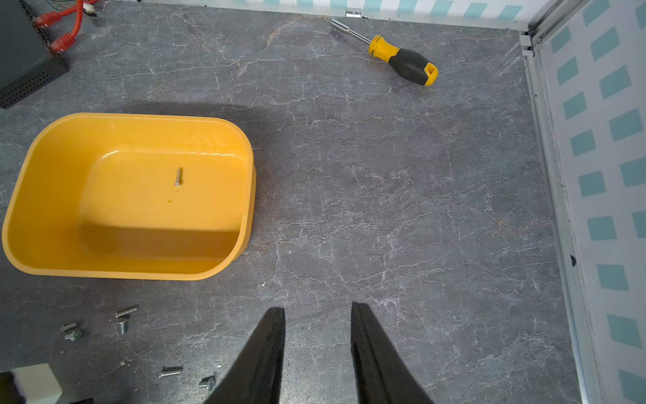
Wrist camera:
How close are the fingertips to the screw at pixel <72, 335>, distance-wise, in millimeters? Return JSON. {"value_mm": 339}
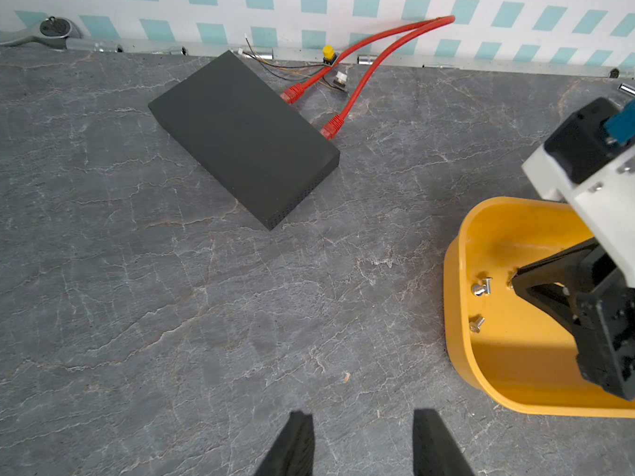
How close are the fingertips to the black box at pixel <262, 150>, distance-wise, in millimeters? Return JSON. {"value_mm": 264}
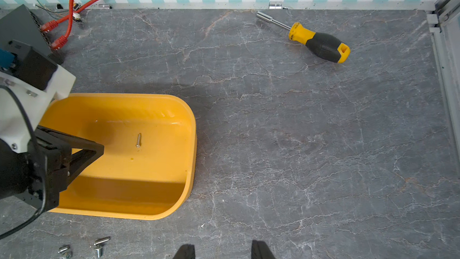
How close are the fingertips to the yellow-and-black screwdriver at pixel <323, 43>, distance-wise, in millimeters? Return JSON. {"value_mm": 365}
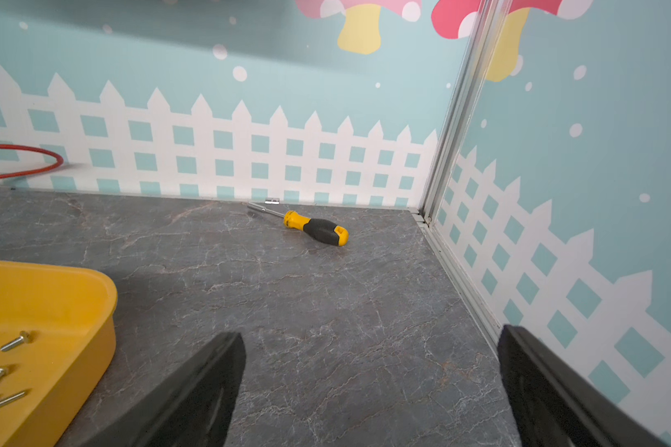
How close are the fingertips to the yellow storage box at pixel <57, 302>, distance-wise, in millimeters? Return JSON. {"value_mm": 331}
